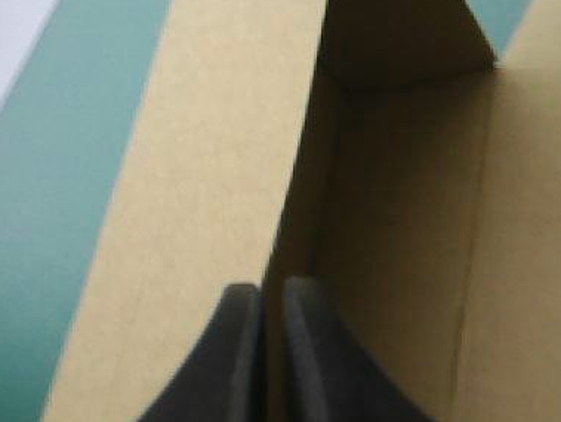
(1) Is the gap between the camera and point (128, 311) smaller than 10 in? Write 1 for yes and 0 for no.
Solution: 1
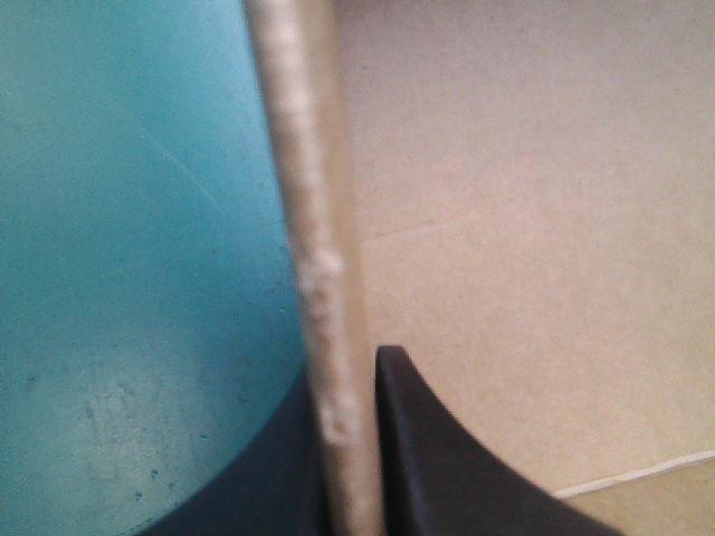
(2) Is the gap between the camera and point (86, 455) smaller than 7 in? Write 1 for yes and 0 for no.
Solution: 0
